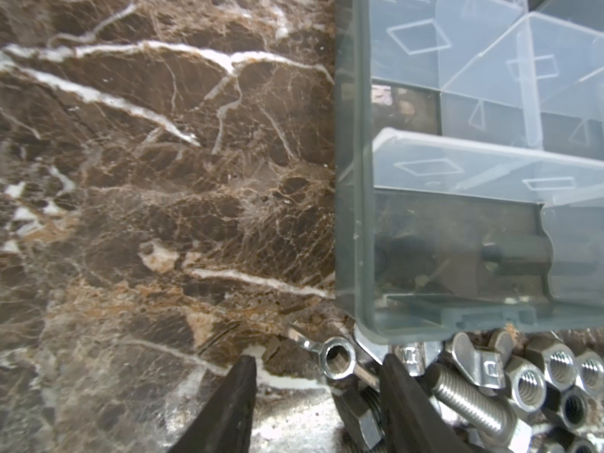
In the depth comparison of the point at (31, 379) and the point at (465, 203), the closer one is the point at (31, 379).
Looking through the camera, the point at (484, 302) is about 149 mm away.
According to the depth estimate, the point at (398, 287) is 141 mm from the camera.
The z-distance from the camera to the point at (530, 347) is 148 mm.
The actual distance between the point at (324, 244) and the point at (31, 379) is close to 135 mm.
